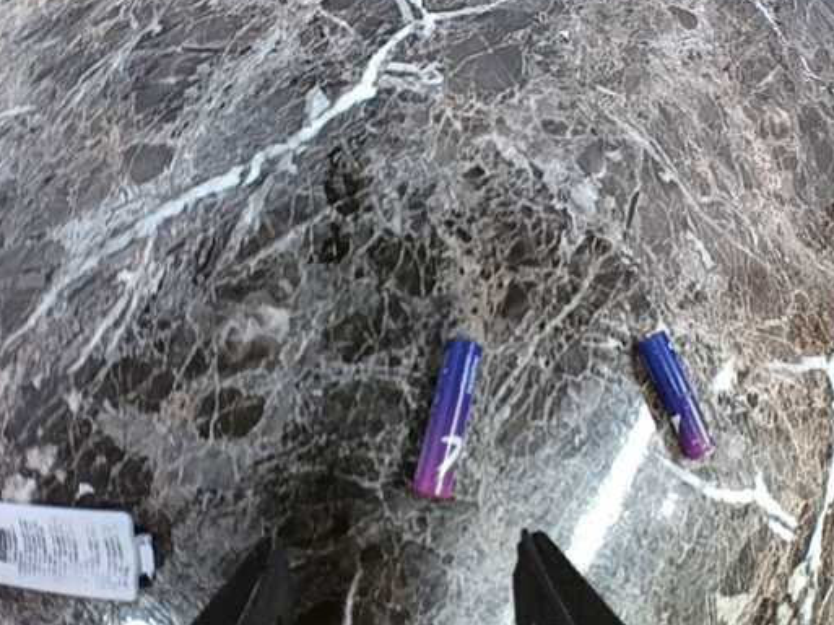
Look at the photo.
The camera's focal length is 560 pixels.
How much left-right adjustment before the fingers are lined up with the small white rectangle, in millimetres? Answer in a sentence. Centering the tool tip on the small white rectangle calls for a sideways translation of 86 mm left.
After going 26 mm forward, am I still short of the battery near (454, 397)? Yes.
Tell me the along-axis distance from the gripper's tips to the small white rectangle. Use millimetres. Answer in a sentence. Only counting the approach direction, the small white rectangle is forward of the fingertip plane by 14 mm.
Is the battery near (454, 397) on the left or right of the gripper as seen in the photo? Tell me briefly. The battery near (454, 397) is positioned to the gripper's right.
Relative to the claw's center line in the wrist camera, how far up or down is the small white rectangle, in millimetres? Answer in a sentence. In the gripper frame, the vertical correction needed to align with the small white rectangle is 30 mm down.
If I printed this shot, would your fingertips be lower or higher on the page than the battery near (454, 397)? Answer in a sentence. The fingertips are lower in the shot.
